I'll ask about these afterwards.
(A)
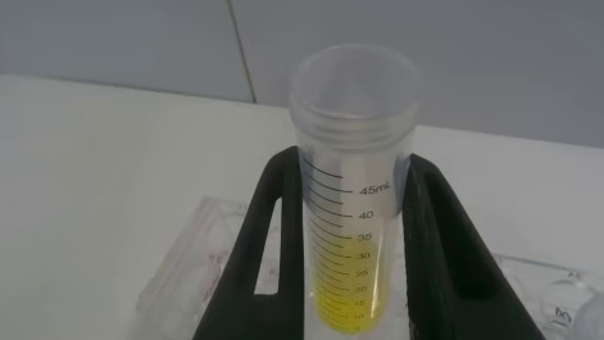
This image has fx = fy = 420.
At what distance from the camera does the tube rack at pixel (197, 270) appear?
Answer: Looks like 32 centimeters.
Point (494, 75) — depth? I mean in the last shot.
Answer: Point (494, 75) sits about 33 centimeters away.
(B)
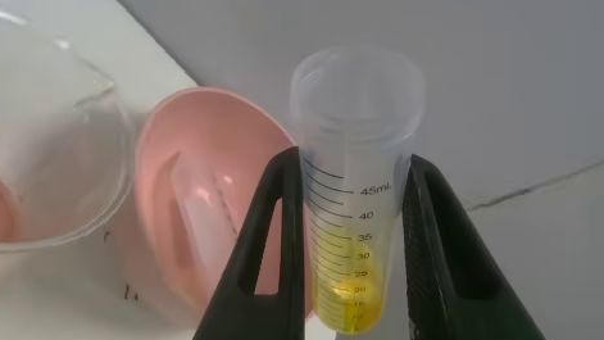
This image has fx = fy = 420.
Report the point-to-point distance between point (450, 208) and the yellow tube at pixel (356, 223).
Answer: They're about 3 centimeters apart.
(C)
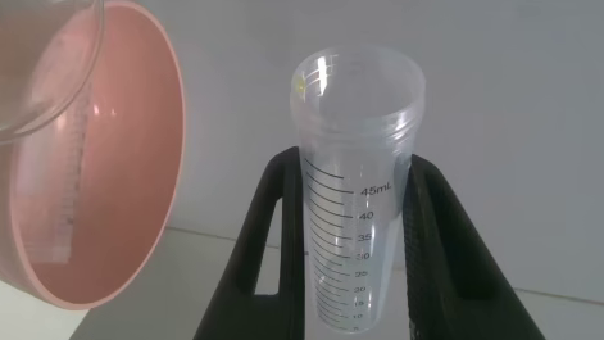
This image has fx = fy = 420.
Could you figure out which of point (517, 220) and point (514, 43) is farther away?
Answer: Probably point (517, 220).
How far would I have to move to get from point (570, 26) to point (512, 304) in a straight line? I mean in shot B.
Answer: ~27 centimeters
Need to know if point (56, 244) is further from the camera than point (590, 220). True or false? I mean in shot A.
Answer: True.
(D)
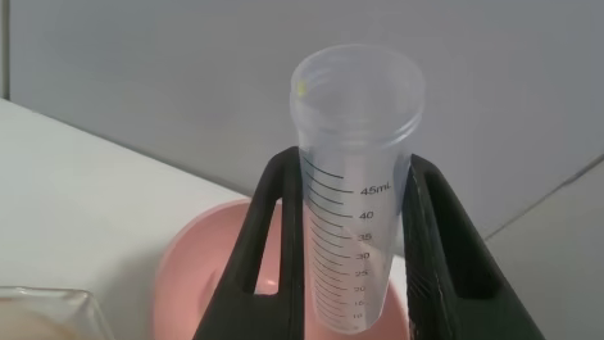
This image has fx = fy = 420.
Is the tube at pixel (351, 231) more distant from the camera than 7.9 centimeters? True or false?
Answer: True.
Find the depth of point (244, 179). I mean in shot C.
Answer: Close to 38 centimeters.
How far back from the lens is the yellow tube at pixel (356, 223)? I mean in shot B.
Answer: It's roughly 12 centimeters from the lens.
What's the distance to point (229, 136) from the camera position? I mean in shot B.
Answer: 28 centimeters or so.
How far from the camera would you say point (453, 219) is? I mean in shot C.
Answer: That's 10 centimeters.
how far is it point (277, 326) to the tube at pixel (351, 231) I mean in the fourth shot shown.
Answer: It comes to 5 centimeters.
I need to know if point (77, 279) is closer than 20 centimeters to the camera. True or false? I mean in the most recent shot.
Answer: False.
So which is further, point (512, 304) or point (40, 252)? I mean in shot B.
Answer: Point (40, 252), it's more distant.
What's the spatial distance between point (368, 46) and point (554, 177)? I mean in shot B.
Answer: About 20 centimeters.
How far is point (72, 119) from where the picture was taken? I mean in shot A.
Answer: Approximately 47 centimeters.
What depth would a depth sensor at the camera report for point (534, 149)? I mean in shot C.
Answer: Somewhere near 32 centimeters.
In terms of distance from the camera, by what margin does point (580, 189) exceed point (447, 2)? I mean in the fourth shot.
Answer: Point (580, 189) sits 9 centimeters further back.
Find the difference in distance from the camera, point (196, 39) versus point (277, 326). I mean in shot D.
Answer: Depth difference is 19 centimeters.
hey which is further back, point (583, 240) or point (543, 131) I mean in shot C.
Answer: Point (583, 240) is the more distant one.
